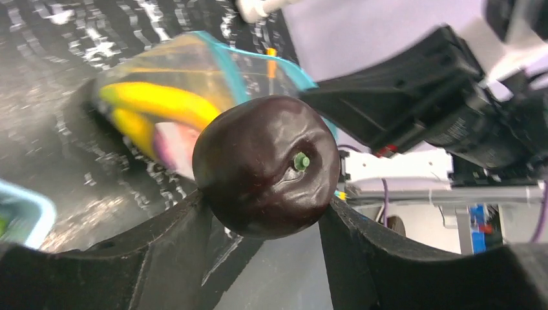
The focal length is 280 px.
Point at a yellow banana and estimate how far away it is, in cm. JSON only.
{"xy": [164, 101], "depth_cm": 31.4}
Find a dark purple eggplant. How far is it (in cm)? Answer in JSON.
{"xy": [267, 164], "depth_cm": 10.4}
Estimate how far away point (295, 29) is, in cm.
75.6
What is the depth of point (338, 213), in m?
0.10
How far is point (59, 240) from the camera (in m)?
0.31
